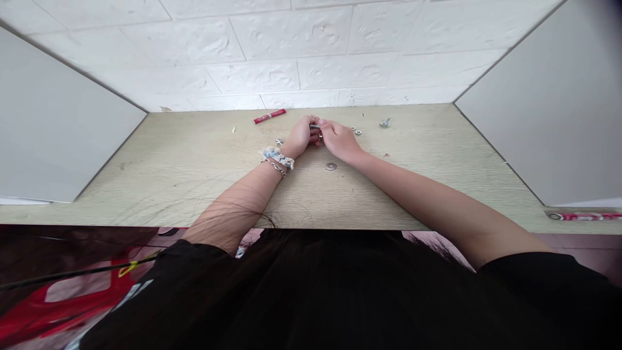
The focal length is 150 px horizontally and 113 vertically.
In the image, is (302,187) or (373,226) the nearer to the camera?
(373,226)

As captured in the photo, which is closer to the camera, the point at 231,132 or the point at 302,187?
the point at 302,187

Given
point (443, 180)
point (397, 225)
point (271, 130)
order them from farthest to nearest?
point (271, 130), point (443, 180), point (397, 225)

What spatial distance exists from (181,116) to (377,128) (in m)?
0.540

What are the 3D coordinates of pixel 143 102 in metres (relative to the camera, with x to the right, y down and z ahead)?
(-0.462, -0.278, 0.440)

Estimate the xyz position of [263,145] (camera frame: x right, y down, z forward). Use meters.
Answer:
(-0.096, -0.095, 0.359)

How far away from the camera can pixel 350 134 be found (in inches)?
11.15

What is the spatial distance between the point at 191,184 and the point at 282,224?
22.3 centimetres

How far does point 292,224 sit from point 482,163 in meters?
0.395

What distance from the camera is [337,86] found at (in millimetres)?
367

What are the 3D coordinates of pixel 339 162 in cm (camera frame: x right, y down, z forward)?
(7.1, -3.6, 32.0)

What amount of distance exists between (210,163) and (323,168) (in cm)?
25.0

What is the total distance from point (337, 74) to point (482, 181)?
15.79 inches

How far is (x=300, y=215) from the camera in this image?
0.863 ft

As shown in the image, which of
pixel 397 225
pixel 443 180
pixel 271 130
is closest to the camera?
pixel 397 225

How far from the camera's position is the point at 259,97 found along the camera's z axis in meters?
0.404

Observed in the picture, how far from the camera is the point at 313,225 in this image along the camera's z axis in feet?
0.830

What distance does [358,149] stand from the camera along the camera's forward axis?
0.899ft

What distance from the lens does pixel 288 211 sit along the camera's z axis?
0.880 feet

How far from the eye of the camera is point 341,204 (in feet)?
0.881

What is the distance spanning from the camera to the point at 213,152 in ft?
1.175

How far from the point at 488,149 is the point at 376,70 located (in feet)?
1.042

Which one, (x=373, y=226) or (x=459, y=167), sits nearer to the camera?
(x=373, y=226)
